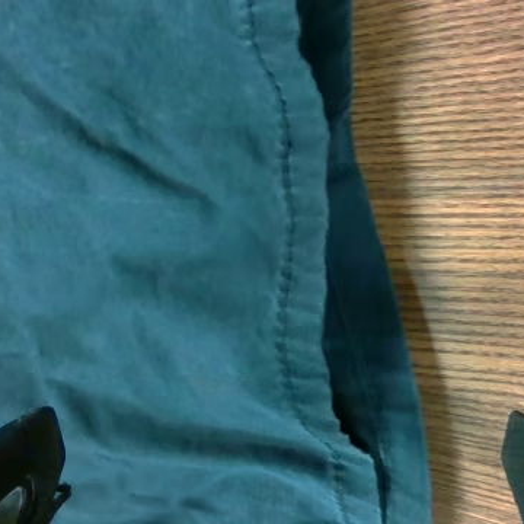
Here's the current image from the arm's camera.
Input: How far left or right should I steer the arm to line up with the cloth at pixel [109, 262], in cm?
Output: The left-right offset of the cloth at pixel [109, 262] with respect to the end effector is 6.2 cm left.
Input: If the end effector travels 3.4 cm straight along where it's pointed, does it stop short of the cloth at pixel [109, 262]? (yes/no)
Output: Yes
